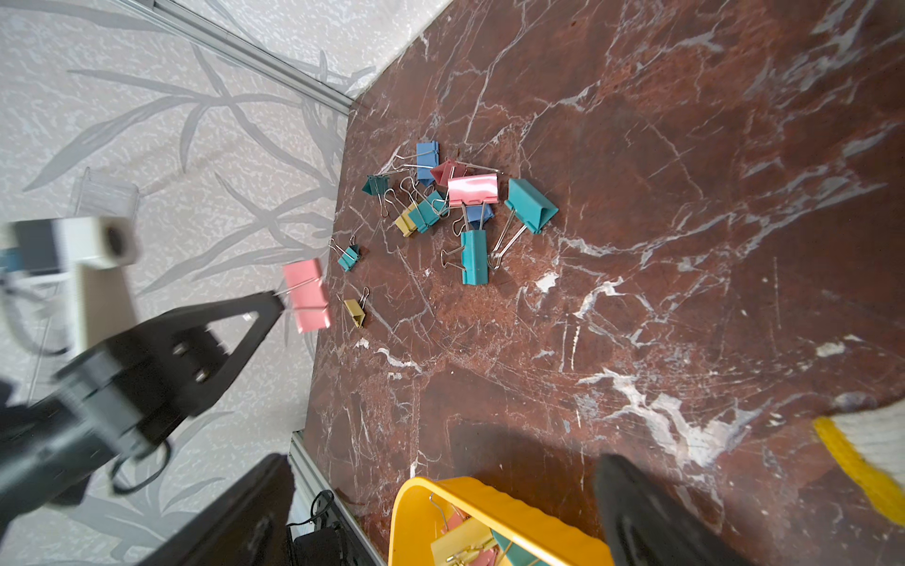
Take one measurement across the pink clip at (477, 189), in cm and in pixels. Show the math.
Physical size ≈ 5.1 cm
Edges: (448, 193), (497, 188)
Apparent size = √((497 − 448)² + (193 − 188)²) = 49 px
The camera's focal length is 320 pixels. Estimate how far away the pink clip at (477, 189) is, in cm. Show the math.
Depth = focal length × physical size / apparent size = 320 × 5.1 / 49 = 33.3 cm
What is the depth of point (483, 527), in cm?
26.0
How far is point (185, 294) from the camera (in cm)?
60.5
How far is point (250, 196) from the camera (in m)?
0.664
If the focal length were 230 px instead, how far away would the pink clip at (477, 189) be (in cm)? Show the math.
Depth = focal length × physical size / apparent size = 230 × 5.1 / 49 = 23.9 cm
